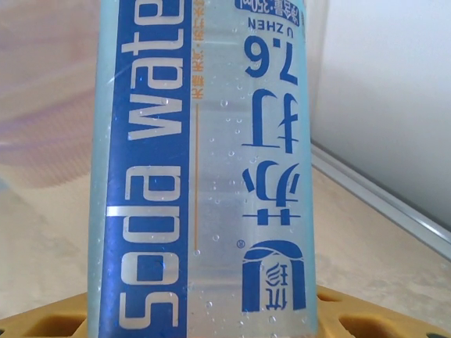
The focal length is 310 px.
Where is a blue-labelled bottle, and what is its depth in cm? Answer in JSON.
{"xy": [202, 278], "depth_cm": 5.7}
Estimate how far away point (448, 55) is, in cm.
37.4
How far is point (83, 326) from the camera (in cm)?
6.5
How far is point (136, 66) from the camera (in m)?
0.061
